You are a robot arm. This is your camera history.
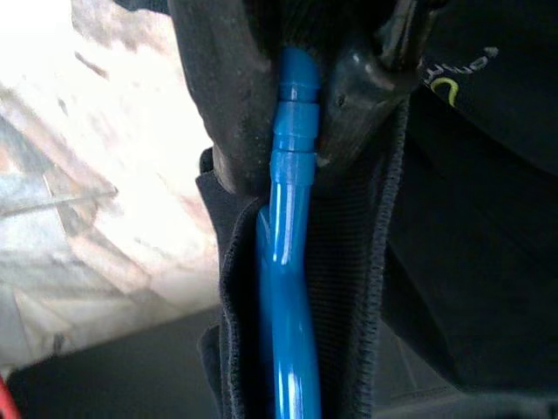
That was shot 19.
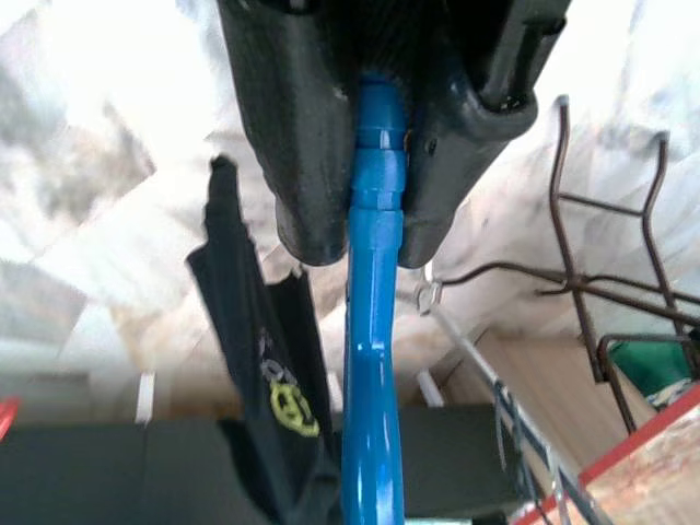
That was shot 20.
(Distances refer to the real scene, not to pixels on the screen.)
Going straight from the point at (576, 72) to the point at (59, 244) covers 124.8 centimetres.
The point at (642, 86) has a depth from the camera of 108.8 centimetres.
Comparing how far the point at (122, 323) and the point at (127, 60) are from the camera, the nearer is the point at (127, 60).
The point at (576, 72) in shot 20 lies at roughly 100.6 centimetres from the camera.
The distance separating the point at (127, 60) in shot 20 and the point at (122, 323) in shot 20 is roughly 70.1 centimetres.
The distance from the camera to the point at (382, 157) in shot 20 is 6.8 centimetres.
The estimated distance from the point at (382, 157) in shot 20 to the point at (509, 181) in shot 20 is 122.7 centimetres.
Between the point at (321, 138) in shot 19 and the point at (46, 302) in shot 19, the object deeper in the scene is the point at (46, 302) in shot 19.
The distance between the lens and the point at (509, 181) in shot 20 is 118.9 centimetres.
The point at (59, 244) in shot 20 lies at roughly 97.2 centimetres from the camera.
